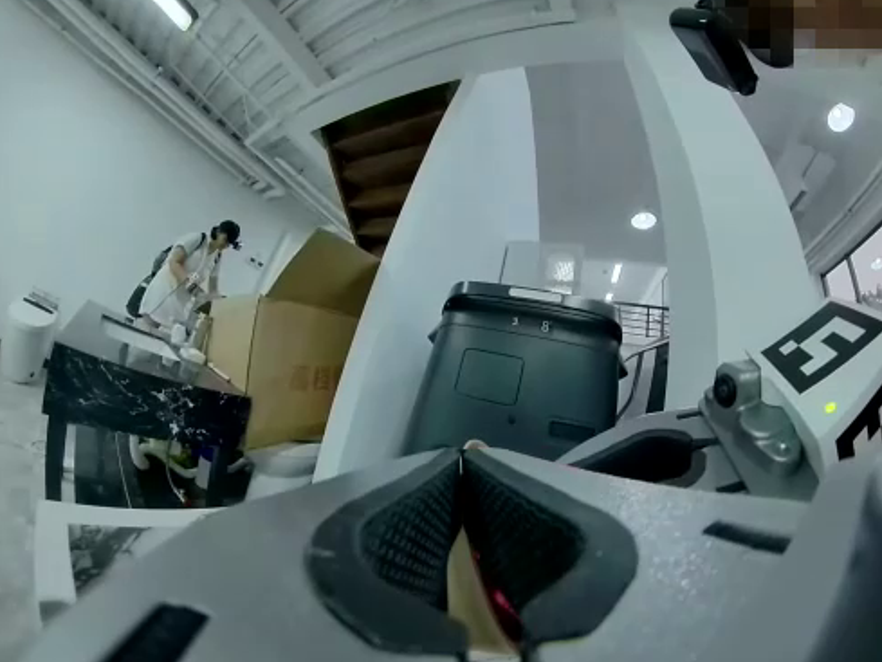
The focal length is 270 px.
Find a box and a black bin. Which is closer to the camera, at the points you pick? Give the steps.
Box: at (298, 336), depth ≈ 79.6 cm
Black bin: at (532, 370), depth ≈ 65.5 cm
Depths: 65.5 < 79.6
Closer to the camera: black bin
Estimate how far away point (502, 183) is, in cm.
184.3
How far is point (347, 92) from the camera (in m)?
1.543
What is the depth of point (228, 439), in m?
0.568
